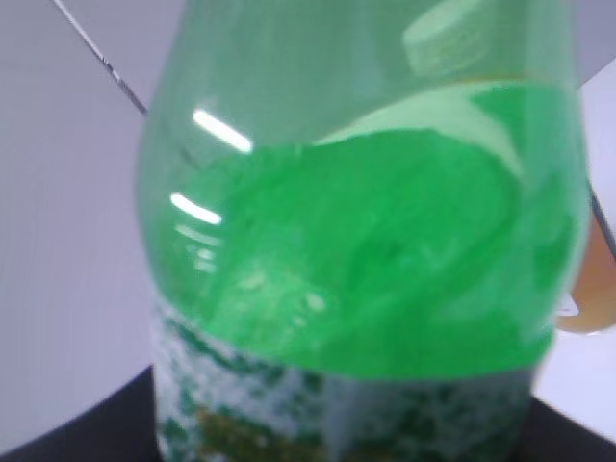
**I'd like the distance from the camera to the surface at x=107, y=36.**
31.1 cm

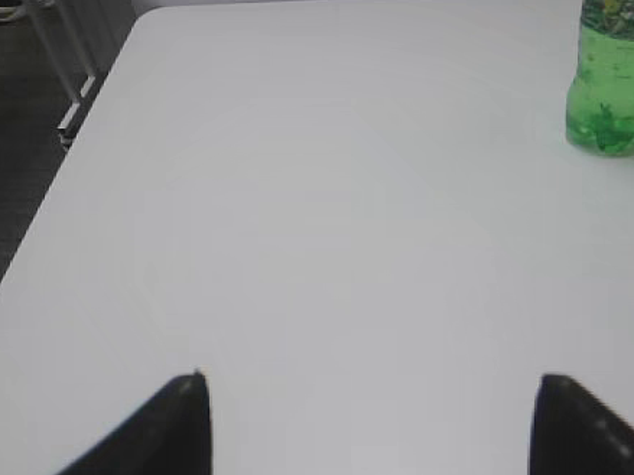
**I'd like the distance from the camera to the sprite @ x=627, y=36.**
39.2 cm

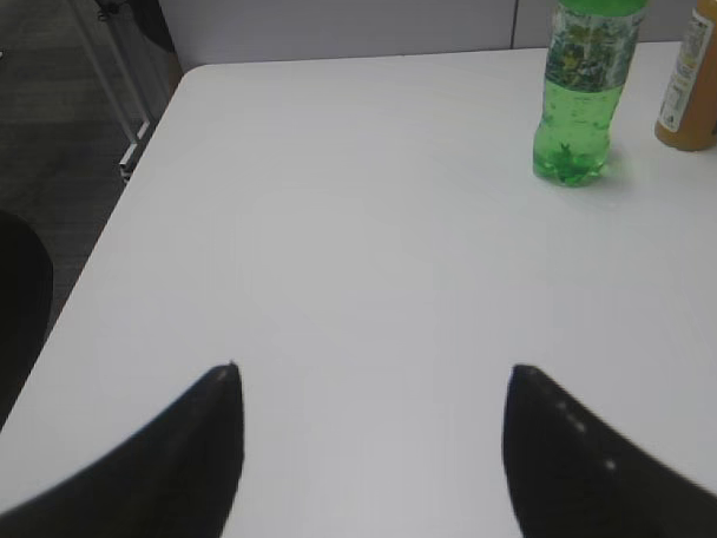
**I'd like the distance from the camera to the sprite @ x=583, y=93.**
40.0 cm

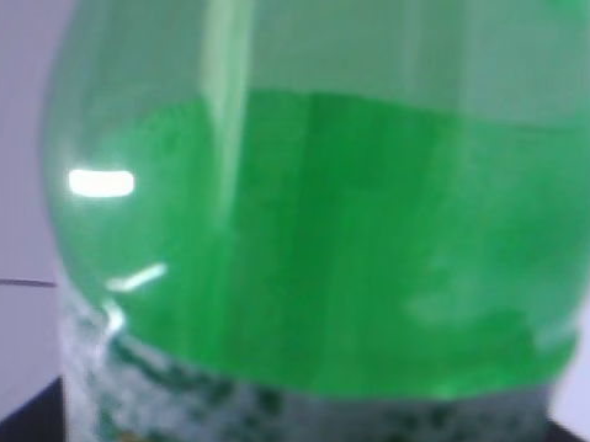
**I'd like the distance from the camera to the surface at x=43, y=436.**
7.4 cm

